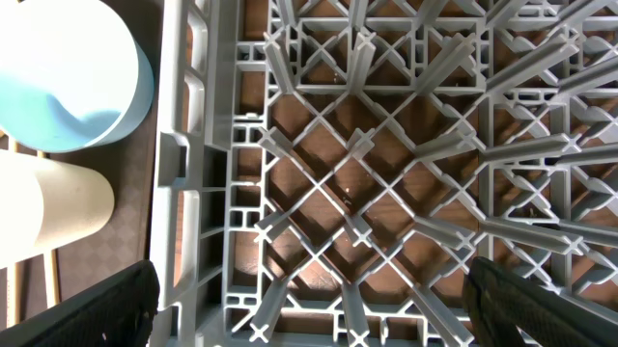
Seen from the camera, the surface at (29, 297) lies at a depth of 26.8 cm.
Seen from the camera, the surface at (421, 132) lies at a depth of 25.7 cm.
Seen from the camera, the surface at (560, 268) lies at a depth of 23.5 cm.
